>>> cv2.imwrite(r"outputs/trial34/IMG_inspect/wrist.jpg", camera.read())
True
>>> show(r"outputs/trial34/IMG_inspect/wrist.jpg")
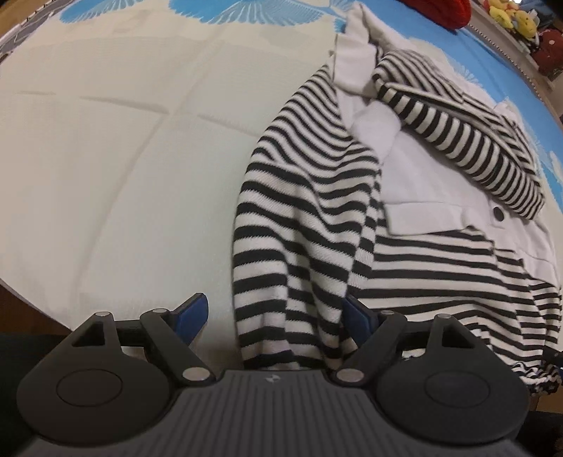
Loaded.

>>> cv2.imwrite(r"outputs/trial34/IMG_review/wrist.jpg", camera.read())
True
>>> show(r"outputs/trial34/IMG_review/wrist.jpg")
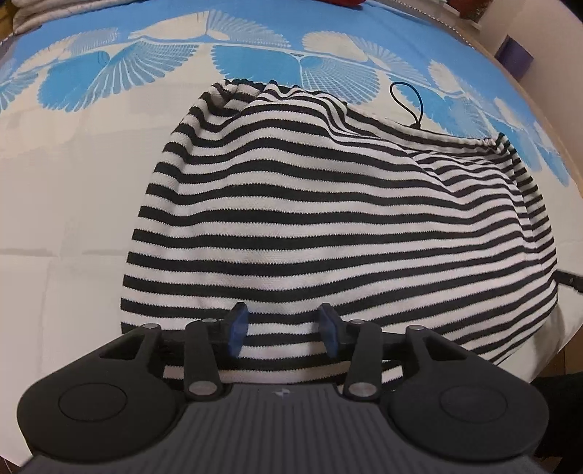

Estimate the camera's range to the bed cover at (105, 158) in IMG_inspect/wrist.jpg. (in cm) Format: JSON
{"answer_cm": 19.1}
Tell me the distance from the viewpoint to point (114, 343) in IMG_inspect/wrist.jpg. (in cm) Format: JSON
{"answer_cm": 6.5}
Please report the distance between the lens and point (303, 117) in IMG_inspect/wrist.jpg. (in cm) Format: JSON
{"answer_cm": 21.3}
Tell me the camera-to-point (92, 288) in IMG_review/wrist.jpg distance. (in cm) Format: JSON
{"answer_cm": 16.8}
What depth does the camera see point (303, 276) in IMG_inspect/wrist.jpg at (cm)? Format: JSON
{"answer_cm": 16.8}
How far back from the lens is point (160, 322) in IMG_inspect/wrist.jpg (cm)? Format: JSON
{"answer_cm": 8.7}
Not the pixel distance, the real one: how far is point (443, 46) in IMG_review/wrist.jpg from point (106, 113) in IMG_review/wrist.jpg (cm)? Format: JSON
{"answer_cm": 102.9}
